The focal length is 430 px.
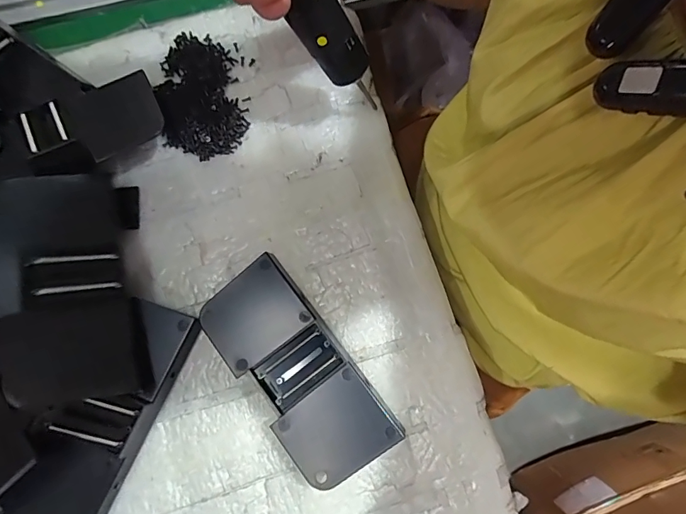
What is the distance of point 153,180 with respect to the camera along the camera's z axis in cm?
36.4

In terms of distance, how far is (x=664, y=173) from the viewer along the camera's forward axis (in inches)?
6.92

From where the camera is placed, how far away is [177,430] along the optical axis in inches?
12.68

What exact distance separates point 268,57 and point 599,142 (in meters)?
0.291

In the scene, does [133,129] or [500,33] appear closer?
[500,33]

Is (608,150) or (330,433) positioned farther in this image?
(330,433)

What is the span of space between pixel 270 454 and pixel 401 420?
9.9 centimetres

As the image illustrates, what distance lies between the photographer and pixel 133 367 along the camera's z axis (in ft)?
1.194

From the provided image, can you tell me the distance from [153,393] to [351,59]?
0.904 feet

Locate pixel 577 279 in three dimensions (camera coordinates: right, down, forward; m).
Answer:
(0.116, 0.011, 0.212)

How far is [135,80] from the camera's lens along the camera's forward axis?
1.179 ft

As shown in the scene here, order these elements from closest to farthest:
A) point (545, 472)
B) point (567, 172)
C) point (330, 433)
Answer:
point (567, 172)
point (330, 433)
point (545, 472)

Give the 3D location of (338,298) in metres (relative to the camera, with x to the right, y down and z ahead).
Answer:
(-0.003, 0.033, 0.341)

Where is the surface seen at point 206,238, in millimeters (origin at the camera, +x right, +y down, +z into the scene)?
(-112, -16, 354)

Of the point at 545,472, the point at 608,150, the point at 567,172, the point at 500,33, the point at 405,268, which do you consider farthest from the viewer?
the point at 545,472

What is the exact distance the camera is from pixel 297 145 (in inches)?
14.53

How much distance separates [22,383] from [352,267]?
0.263m

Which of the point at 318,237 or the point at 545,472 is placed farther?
the point at 545,472

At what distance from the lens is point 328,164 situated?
0.364m

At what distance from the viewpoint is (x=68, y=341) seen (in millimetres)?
340

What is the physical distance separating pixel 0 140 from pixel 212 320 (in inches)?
8.30

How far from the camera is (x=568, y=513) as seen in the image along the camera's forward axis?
2.664ft

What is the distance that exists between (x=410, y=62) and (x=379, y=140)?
32.99 inches
